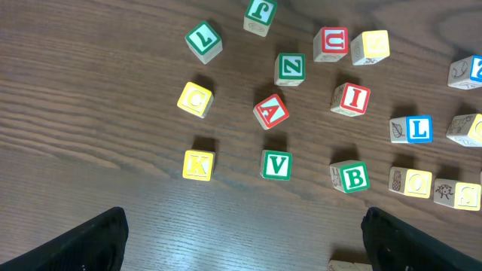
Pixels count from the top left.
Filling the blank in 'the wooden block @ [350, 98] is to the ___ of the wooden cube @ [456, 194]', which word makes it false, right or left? Right.
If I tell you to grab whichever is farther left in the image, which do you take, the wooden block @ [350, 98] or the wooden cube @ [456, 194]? The wooden block.
